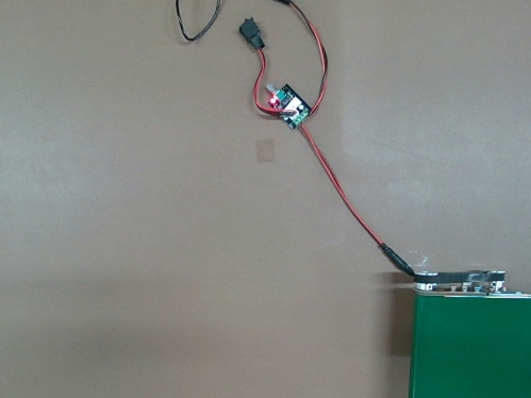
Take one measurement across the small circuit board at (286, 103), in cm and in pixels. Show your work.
True size: about 6.5 cm
Edge pixels: (268, 85), (304, 121)
Size in the image = sqrt((304 - 268)^2 + (121 - 85)^2) = 51 px
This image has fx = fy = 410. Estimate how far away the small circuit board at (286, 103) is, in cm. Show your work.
Distance from the camera = focal length * true size / size in the image = 410 * 6.5 / 51 = 52.3 cm
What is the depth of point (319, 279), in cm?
56.1
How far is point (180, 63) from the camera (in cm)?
53.8
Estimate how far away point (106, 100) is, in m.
0.546
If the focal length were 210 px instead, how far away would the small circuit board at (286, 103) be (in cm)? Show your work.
Distance from the camera = focal length * true size / size in the image = 210 * 6.5 / 51 = 26.8 cm
